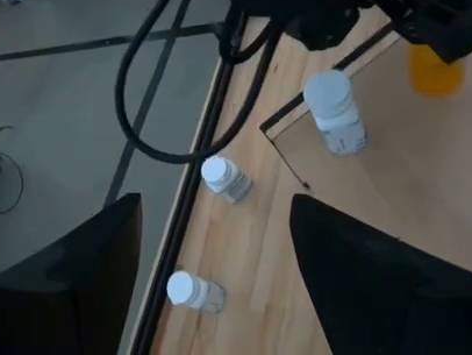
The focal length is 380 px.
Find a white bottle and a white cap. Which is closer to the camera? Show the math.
White bottle: at (329, 94), depth ≈ 31.4 cm
White cap: at (181, 289), depth ≈ 47.0 cm
Compare the depths: 31.4 < 47.0
Closer: white bottle
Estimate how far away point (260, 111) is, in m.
0.627
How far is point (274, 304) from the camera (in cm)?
48.6
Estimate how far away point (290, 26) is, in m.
0.228
